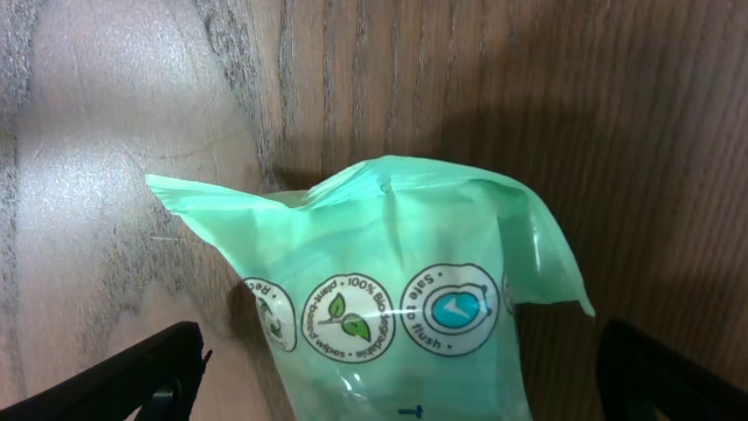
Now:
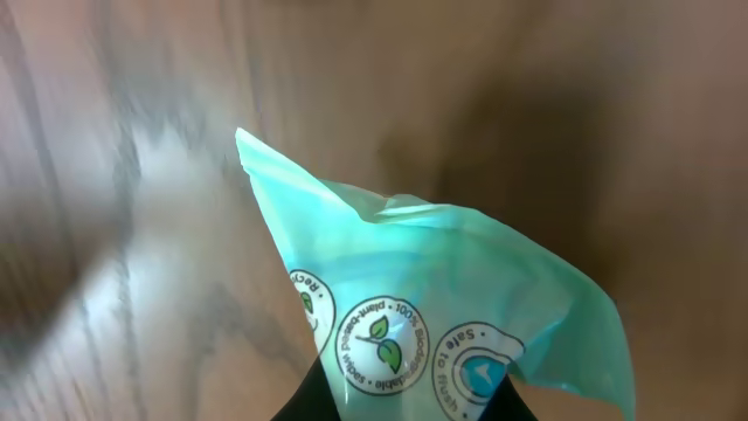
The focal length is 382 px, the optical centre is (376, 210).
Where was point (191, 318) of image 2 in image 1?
[110, 253]
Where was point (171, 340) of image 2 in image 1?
[74, 278]
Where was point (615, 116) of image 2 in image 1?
out of view
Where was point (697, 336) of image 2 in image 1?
out of view
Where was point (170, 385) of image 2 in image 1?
[63, 340]
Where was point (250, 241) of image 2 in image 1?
[228, 157]
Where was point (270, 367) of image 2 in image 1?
[219, 353]
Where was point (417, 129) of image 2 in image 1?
[557, 40]
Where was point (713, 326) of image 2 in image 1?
out of view
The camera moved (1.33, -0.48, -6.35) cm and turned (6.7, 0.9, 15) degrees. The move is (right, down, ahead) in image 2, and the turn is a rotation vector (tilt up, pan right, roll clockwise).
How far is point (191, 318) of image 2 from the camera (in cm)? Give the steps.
In image 1: (110, 253)
Lens distortion: small
With the camera's turn undone = (110, 253) rotated by (-6.7, -0.9, -15) degrees = (120, 371)
Parallax in x = 120 - 191 = -71 px
Pixels from centre = 120 - 376 = -256 px
Depth = (focal length * move right - pixels from centre * move ahead) / parallax = (382 * 1.33 - (-256) * (-6.35)) / (-71) = (508.06 - 1625.6) / (-71) = -1117.54 / (-71) = 15.7 cm
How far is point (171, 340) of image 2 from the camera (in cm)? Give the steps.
In image 1: (74, 278)
Lens distortion: small
With the camera's turn undone = (74, 278) rotated by (-6.7, -0.9, -15) degrees = (87, 408)
Parallax in x = 87 - 171 = -84 px
Pixels from centre = 87 - 376 = -289 px
Depth = (focal length * move right - pixels from centre * move ahead) / parallax = (382 * 1.33 - (-289) * (-6.35)) / (-84) = (508.06 - 1835.15) / (-84) = -1327.09 / (-84) = 15.8 cm
